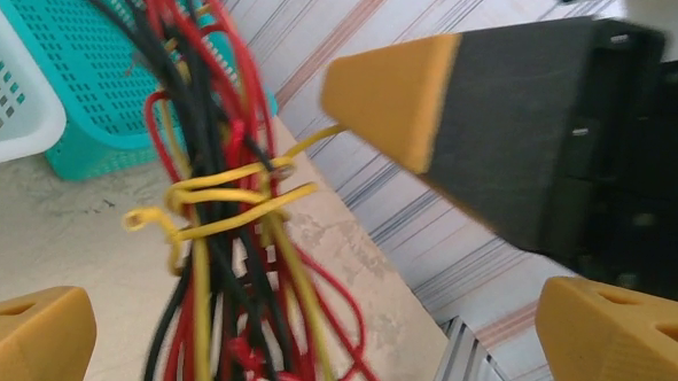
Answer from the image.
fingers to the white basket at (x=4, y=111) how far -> Approximately 32.3 centimeters
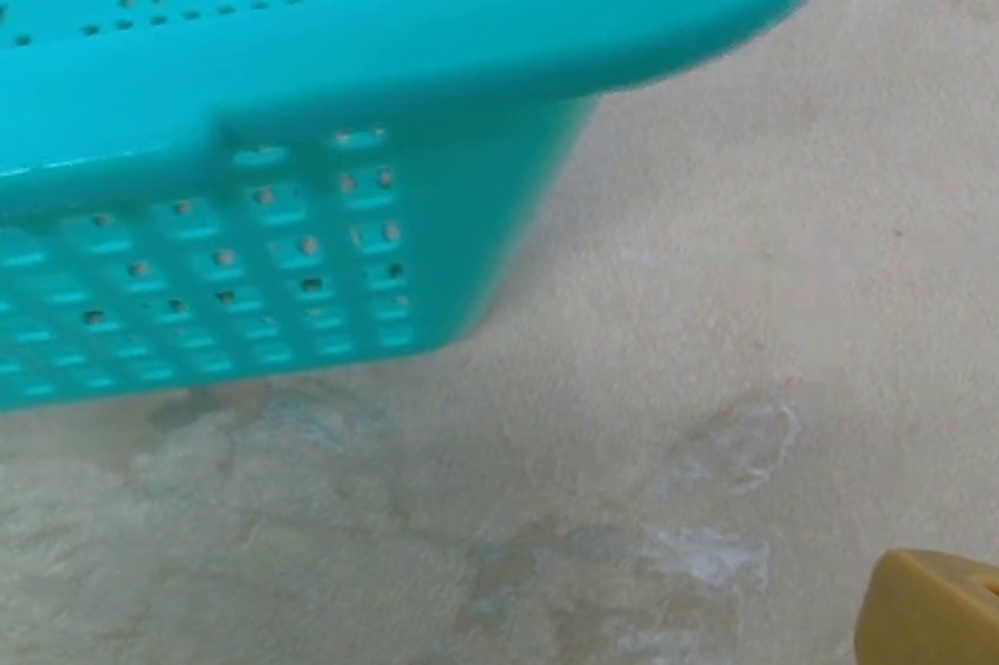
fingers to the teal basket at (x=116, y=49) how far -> Approximately 6.0 centimeters
